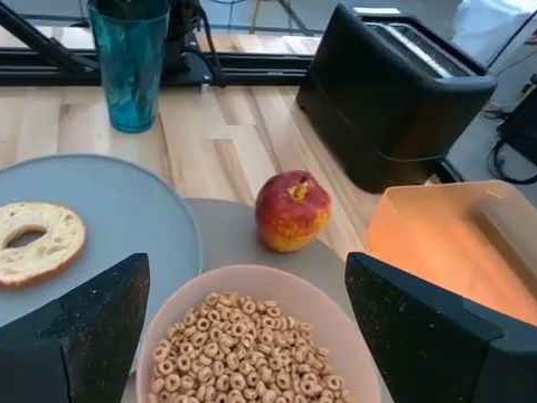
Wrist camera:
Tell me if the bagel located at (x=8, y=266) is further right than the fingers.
no
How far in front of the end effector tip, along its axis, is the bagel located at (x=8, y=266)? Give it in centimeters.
Approximately 18.3 cm.
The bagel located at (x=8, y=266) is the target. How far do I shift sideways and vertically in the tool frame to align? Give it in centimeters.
You'd move 19.6 cm left and 10.8 cm down.
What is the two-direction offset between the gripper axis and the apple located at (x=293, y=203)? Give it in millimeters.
You'd move 62 mm right and 65 mm down.
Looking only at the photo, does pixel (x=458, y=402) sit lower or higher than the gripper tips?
Pixel (x=458, y=402) is lower in the photo.
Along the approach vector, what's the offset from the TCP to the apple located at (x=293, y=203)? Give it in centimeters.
About 23.0 cm along the axis.
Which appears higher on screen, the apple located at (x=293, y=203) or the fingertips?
The apple located at (x=293, y=203) is higher in the picture.
